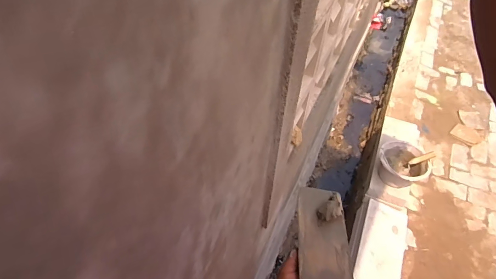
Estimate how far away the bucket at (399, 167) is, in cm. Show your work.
Edges: (377, 166), (431, 166)
Real span ≈ 25.6 cm
Span in the image = 431 − 377 = 54 px
Focal length ≈ 320 px
Depth = focal length × real span ÷ span in the image = 320 × 25.6 ÷ 54 = 151.7 cm
